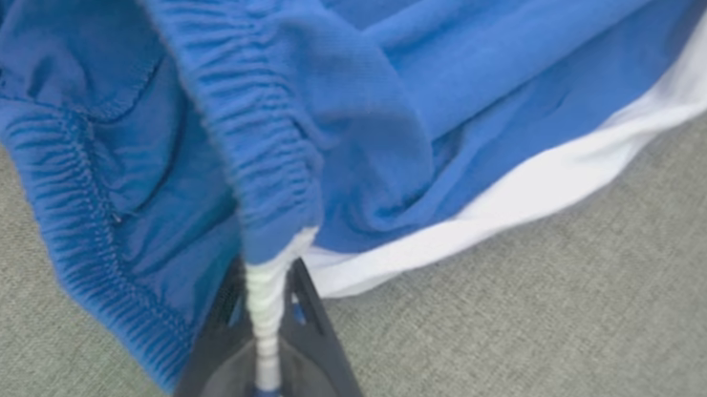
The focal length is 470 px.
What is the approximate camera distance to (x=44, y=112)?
0.102 metres

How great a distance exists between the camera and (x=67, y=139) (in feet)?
0.340

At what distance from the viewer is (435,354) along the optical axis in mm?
134

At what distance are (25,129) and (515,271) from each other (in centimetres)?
13.6

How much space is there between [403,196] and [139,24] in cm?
8.5

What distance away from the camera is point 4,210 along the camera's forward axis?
112 mm

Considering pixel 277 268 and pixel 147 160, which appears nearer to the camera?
pixel 277 268

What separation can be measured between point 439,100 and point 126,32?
0.085 meters

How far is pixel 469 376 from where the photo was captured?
136 mm

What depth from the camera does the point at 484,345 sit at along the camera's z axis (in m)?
0.138

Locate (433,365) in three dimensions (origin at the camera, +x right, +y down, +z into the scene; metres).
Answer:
(0.022, 0.046, 0.133)

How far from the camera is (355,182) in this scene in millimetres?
120

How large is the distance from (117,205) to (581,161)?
0.127m

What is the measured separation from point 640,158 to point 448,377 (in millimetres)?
86

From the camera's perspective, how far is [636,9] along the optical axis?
0.152 m

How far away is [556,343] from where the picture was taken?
144 mm

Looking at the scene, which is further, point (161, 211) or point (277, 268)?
point (161, 211)

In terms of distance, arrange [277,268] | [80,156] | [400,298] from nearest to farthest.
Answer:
[277,268] → [80,156] → [400,298]

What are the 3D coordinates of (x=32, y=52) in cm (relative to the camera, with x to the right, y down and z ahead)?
(-8.6, -4.1, 11.3)

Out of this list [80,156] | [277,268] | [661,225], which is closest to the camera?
[277,268]

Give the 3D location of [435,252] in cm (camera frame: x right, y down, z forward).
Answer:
(2.0, 1.4, 12.7)

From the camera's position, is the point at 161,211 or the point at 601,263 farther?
the point at 601,263
